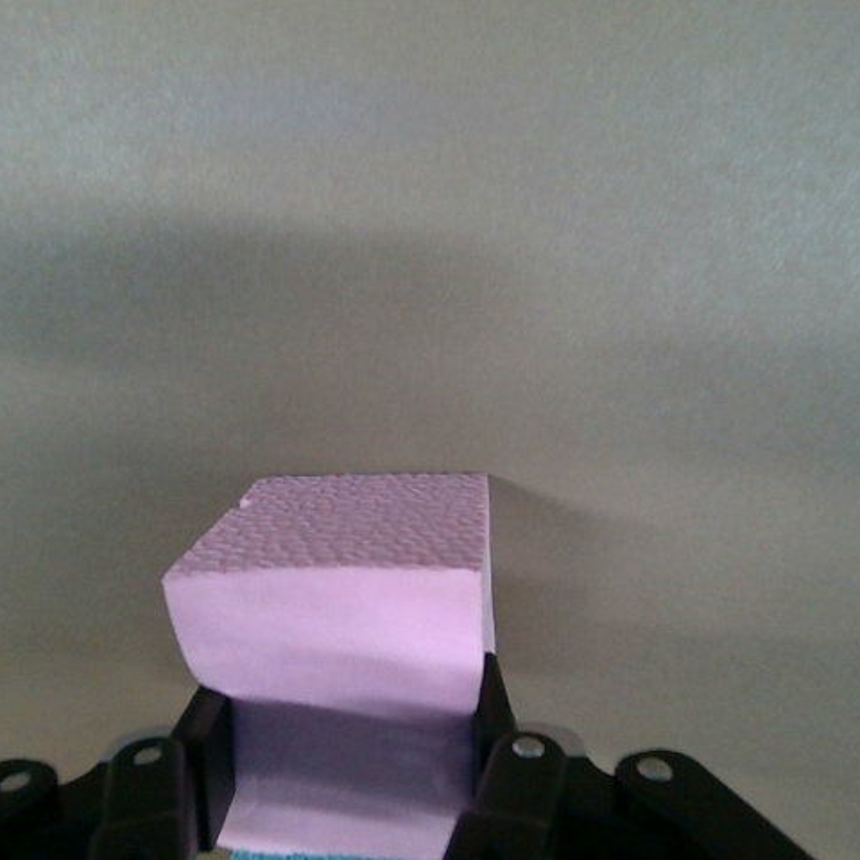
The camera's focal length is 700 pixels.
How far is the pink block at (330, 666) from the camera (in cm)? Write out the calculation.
True size: about 5.4 cm
Endpoints: (190, 666), (481, 666)
Size in the image = 481 - 190 = 291 px
Depth = focal length * true size / size in the image = 700 * 5.4 / 291 = 13.0 cm
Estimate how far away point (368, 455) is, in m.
0.178
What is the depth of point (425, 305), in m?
0.167
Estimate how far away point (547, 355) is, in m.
0.166
